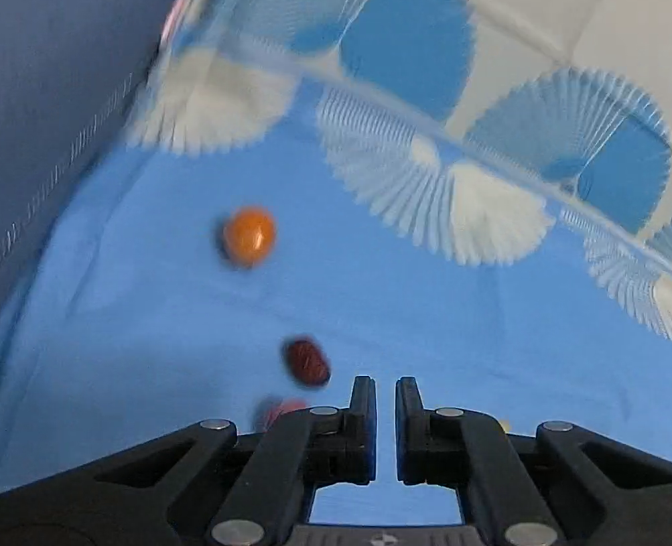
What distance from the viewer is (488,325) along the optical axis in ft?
1.33

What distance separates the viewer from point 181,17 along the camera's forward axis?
40.4 cm

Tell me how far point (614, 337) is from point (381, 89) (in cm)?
35.3

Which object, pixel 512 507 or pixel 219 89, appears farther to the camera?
pixel 219 89

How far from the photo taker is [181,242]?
13.54 inches

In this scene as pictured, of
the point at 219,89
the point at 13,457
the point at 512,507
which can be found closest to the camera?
the point at 512,507

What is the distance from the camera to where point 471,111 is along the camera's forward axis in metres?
0.49

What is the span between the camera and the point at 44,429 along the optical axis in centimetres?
22.9

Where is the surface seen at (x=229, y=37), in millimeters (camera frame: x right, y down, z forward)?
(-106, -223, 431)

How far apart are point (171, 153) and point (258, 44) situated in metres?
0.14

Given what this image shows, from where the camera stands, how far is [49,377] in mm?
248

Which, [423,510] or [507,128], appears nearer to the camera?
[423,510]

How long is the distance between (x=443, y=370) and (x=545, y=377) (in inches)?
4.06

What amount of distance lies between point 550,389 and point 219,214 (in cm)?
30.5

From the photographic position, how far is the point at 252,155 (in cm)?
43.3

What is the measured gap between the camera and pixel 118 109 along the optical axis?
36.9 centimetres

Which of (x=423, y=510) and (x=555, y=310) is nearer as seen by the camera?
(x=423, y=510)

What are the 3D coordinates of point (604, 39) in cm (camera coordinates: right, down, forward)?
(27.6, -24.7, 42.5)

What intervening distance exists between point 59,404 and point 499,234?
41.5 cm

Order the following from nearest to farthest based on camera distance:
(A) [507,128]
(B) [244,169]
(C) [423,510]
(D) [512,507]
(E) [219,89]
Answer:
1. (D) [512,507]
2. (C) [423,510]
3. (B) [244,169]
4. (E) [219,89]
5. (A) [507,128]

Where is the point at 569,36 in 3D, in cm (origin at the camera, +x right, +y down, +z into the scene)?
(23.4, -24.4, 42.8)

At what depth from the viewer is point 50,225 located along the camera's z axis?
301 mm

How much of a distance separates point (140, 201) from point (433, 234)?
0.26 m
